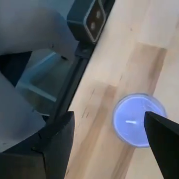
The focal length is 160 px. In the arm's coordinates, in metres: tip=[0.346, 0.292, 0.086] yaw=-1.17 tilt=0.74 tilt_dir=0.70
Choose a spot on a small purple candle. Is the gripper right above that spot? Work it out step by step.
Small purple candle: pixel (138, 120)
Going straight down, the gripper lands at: (122, 126)
Gap right in the picture ≈ 0.016 m
Gap up in the picture ≈ 0.005 m
Picture right, in the arm's axes = (cos(yaw), sin(yaw)) = (cos(-1.17), sin(-1.17)) = (0.390, -0.921)
Picture up, in the arm's axes = (-sin(yaw), cos(yaw)) = (0.921, 0.390)
Move = gap right × picture right + gap up × picture up = 0.016 × (0.390, -0.921) + 0.005 × (0.921, 0.390) = (0.011, -0.013) m
Target = tip + move = (0.346, 0.292) + (0.011, -0.013) = (0.357, 0.279) m
Length of the move = √(0.011² + (-0.013)²) = 0.017 m
Lined up (within 0.02 m)? 0.017 < 0.02, so yes
